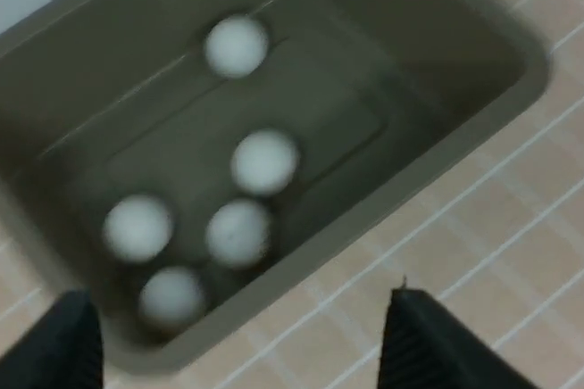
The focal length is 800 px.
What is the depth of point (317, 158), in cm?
52.5
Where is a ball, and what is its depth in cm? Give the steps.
Pixel: (237, 45)
Opposite edges: (210, 66), (262, 26)
Span in pixels = √((262 - 210)² + (66 - 26)²) = 66 px
Physical span ≈ 4.4 cm
Depth = focal length · physical span / span in pixels = 800 · 4.4 / 66 = 53.3 cm
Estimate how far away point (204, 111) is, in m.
0.55
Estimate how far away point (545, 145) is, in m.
0.52
